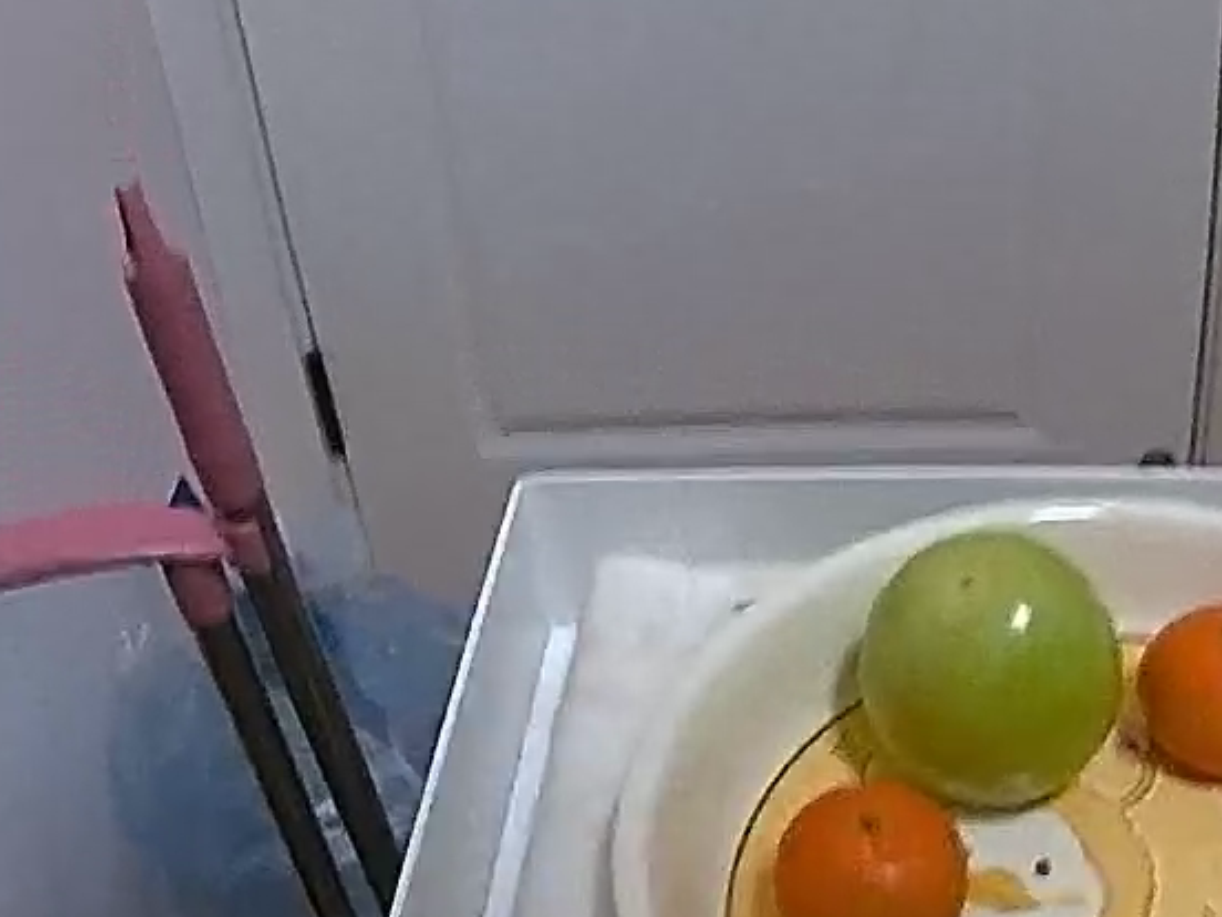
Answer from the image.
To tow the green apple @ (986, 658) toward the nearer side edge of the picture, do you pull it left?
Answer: No
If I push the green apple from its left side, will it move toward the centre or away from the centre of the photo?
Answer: Away from the centre
